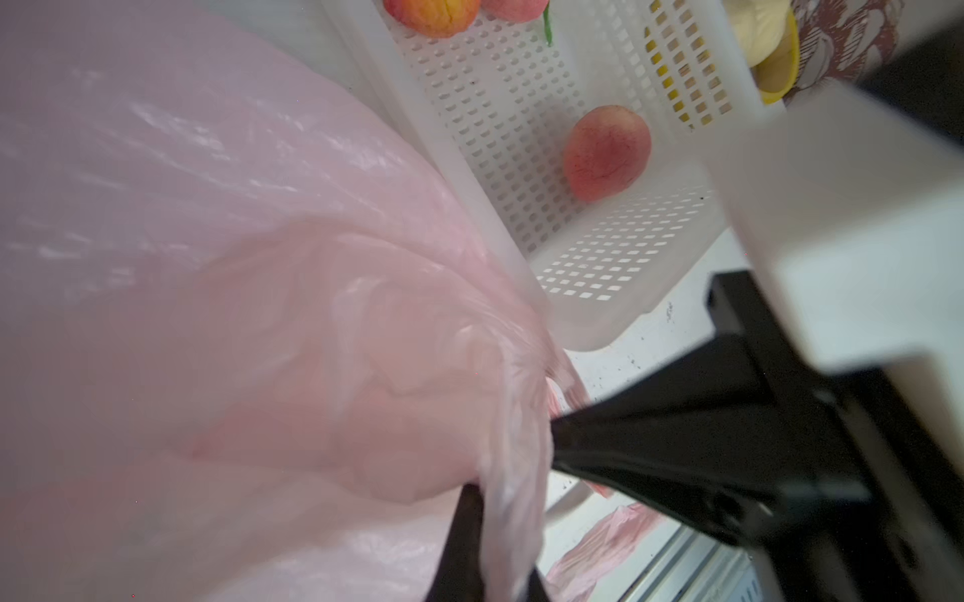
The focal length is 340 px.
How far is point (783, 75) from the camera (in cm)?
37.9
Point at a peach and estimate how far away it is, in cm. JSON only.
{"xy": [610, 143], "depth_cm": 25.7}
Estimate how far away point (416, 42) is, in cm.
26.1
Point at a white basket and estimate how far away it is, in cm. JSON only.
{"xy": [487, 97], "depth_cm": 28.2}
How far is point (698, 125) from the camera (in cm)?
29.2
